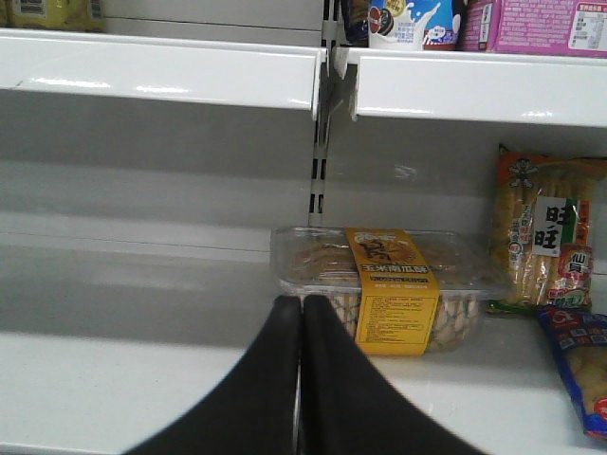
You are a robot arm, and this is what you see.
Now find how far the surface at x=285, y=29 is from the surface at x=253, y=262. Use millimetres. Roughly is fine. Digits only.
314
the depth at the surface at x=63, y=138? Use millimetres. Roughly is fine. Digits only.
631
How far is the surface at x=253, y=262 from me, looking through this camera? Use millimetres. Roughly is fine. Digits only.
671
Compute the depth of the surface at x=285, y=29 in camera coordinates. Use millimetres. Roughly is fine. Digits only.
569
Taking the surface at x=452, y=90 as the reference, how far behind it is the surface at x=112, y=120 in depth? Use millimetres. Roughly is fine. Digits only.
397
